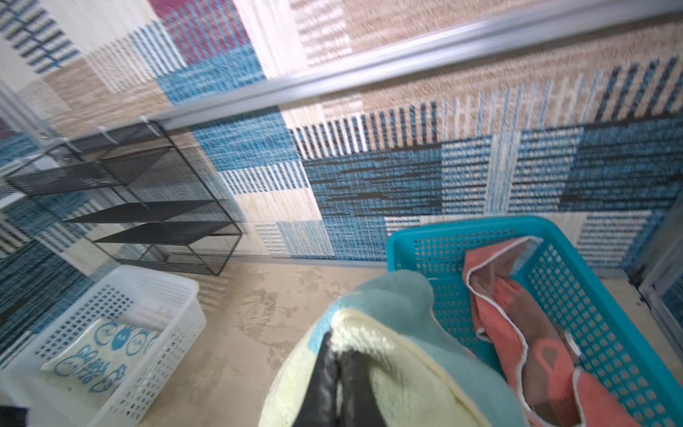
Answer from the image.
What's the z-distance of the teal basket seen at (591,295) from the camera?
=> 30.1 centimeters.
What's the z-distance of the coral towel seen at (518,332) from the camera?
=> 32.2 centimeters.
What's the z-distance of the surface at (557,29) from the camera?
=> 24.3 centimeters.
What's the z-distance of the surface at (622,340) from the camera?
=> 26.3 centimeters.
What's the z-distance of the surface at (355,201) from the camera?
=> 49.4 centimeters.
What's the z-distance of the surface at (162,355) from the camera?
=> 44.4 centimeters.
